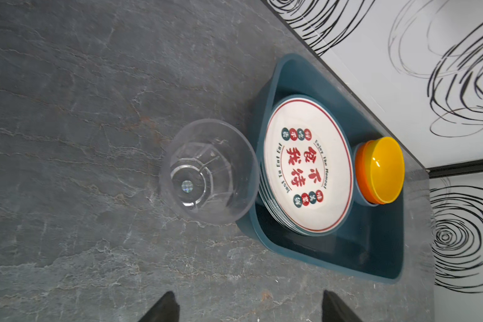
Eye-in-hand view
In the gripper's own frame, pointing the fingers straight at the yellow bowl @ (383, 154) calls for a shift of 26.1 cm to the right and 4.8 cm down.
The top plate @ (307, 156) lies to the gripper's right.
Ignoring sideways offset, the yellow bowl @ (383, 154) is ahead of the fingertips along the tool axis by 31.5 cm.
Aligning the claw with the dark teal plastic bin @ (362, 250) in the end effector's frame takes 23.0 cm to the right and 21.6 cm down.
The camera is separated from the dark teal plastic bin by 41.9 cm.
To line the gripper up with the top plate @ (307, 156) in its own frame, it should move 9.4 cm to the right and 2.7 cm down.
